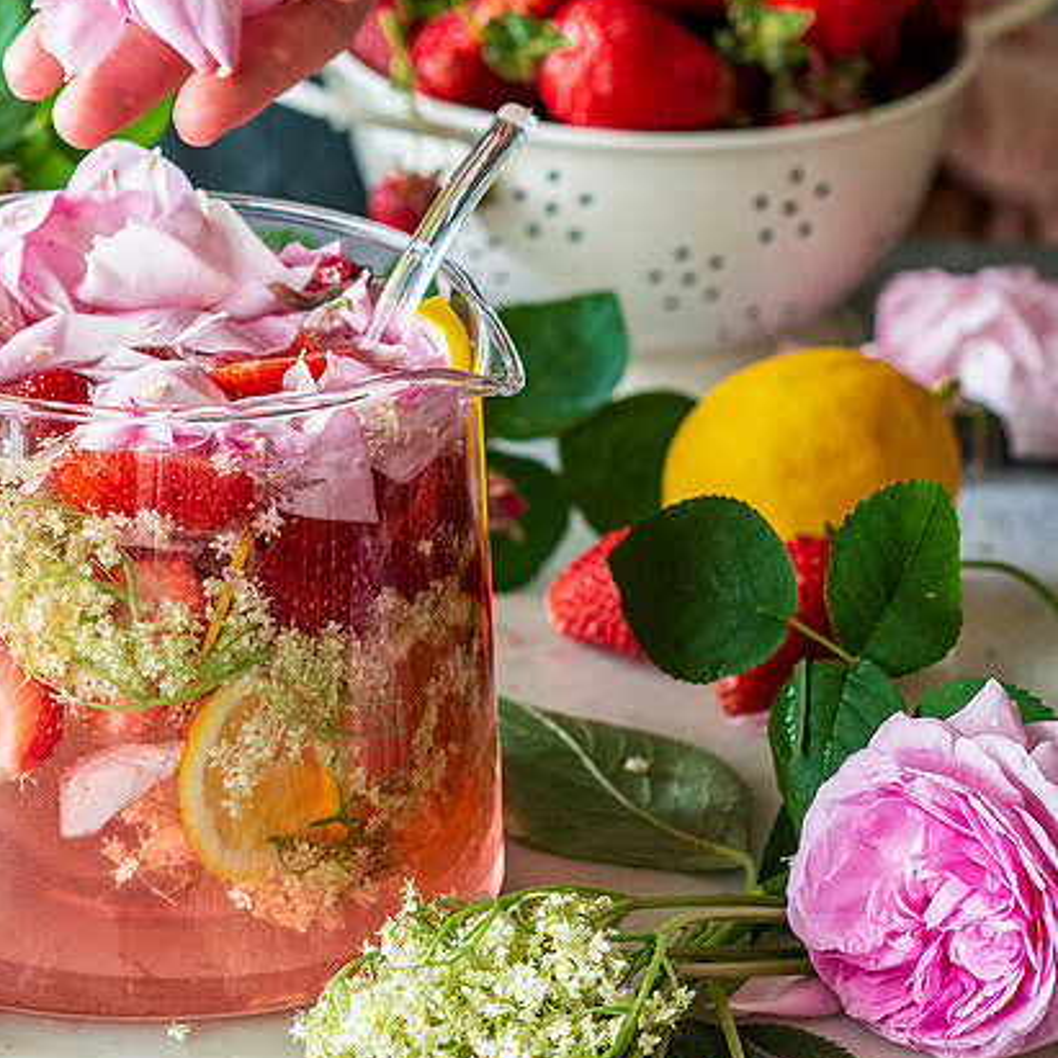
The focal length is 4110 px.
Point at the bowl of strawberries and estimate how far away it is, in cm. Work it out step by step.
Pixel: (680, 60)
Edge pixels: (305, 83), (1036, 14)
Size in pixels = √((1036 - 305)² + (83 - 14)²) = 734 px
Physical size ≈ 21.7 cm
Depth = focal length × physical size / size in pixels = 4110 × 21.7 / 734 = 121.5 cm
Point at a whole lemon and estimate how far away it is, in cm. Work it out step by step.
Pixel: (809, 438)
Edge pixels: (665, 456), (951, 426)
Size in pixels = √((951 - 665)² + (456 - 426)²) = 288 px
Physical size ≈ 6.8 cm
Depth = focal length × physical size / size in pixels = 4110 × 6.8 / 288 = 97.0 cm
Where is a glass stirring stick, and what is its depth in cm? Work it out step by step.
Pixel: (444, 222)
Edge pixels: (371, 341), (518, 109)
Size in pixels = √((518 - 371)² + (341 - 109)²) = 275 px
Physical size ≈ 5.7 cm
Depth = focal length × physical size / size in pixels = 4110 × 5.7 / 275 = 85.2 cm
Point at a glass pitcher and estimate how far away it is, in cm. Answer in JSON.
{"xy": [104, 649], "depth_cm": 76.9}
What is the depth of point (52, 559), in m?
0.77
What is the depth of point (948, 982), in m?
0.80
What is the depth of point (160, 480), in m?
0.77
